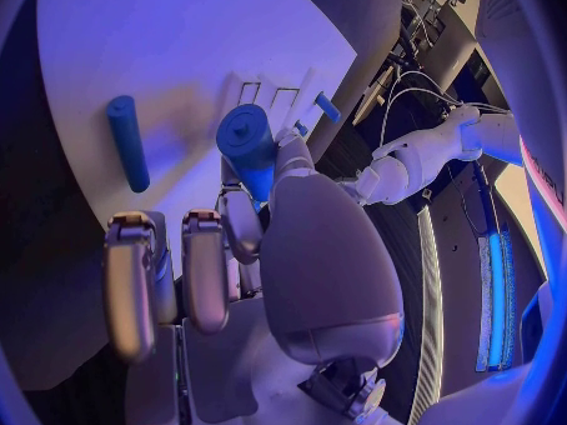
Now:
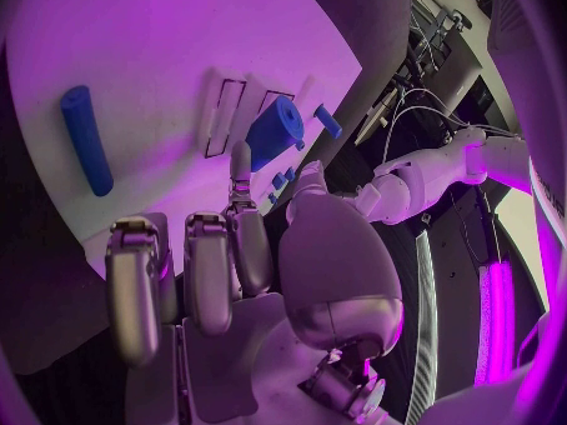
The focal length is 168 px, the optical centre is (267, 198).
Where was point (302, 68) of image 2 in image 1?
[304, 63]
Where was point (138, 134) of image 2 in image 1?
[169, 136]
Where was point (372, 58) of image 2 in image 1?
[366, 43]
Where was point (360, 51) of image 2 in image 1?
[354, 40]
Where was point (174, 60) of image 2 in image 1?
[201, 69]
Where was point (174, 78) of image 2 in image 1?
[200, 84]
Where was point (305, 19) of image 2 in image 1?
[306, 21]
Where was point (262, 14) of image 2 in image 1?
[271, 22]
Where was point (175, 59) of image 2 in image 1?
[202, 68]
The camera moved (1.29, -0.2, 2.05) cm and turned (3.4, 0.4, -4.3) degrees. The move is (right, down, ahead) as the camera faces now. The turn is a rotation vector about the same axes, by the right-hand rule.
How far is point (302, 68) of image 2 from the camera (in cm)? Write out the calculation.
In image 1: (304, 63)
Lens distortion: too large to triangulate
Depth ≈ 14.5 cm
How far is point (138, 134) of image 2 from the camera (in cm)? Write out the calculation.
In image 1: (169, 136)
Lens distortion: too large to triangulate
Depth ≈ 8.0 cm
